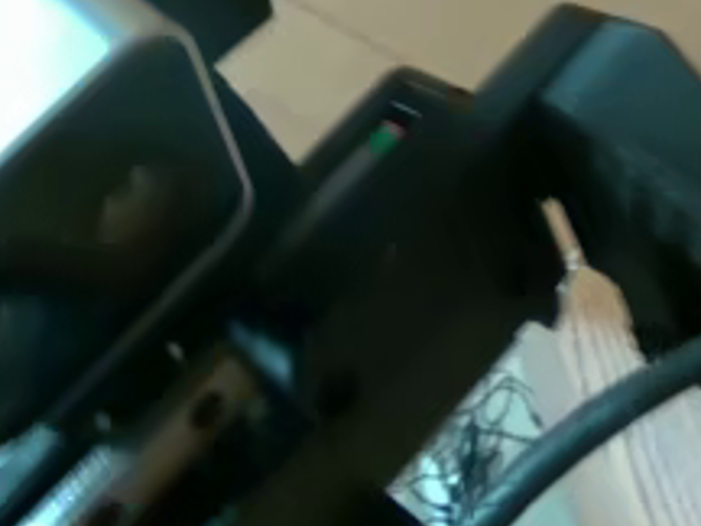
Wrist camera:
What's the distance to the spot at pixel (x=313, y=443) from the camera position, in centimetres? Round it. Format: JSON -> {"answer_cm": 16}
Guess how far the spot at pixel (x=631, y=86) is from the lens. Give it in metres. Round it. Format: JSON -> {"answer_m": 0.15}
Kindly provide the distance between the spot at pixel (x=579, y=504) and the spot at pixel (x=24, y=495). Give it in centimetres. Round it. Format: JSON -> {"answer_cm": 70}
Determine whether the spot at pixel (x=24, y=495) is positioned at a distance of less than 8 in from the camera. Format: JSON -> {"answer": true}
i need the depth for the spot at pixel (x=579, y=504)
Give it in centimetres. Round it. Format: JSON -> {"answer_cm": 79}
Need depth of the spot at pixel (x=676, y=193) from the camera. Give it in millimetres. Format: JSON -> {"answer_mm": 140}
